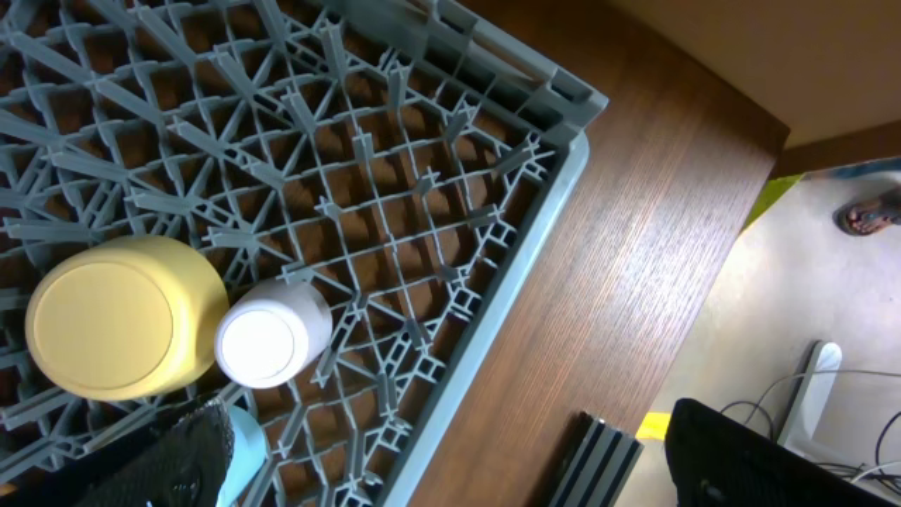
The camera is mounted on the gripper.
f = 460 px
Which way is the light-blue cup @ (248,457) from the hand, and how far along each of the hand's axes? left: 14.7 centimetres; down: 20.5 centimetres; forward: 16.9 centimetres
